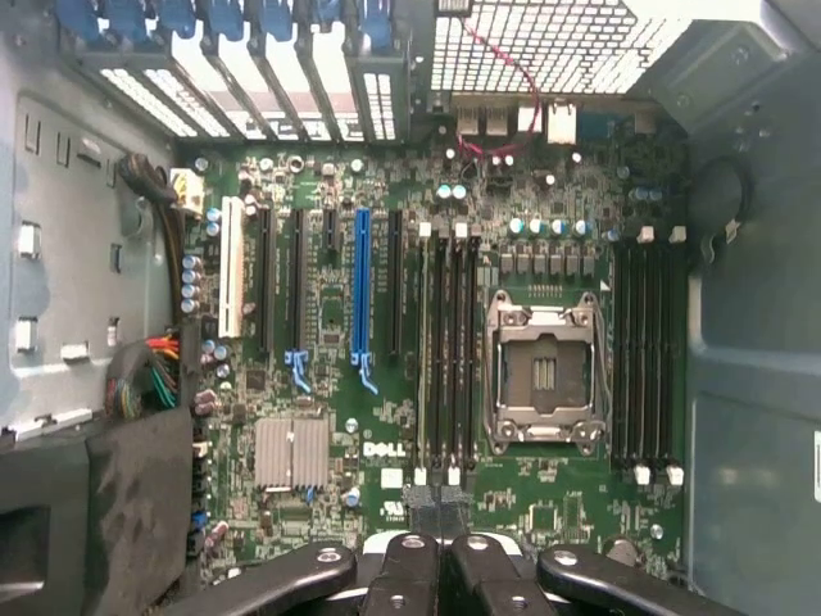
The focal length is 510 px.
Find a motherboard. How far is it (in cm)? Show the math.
Position in the image: (443, 333)
Opposite edges: (202, 351), (683, 345)
Apparent size = √((683 − 202)² + (351 − 345)²) = 481 px
Actual size ≈ 30.4 cm
Distance from the camera = focal length × actual size ÷ apparent size = 510 × 30.4 ÷ 481 = 32.2 cm
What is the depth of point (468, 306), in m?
0.320
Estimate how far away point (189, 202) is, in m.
0.305
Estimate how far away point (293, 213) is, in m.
0.315
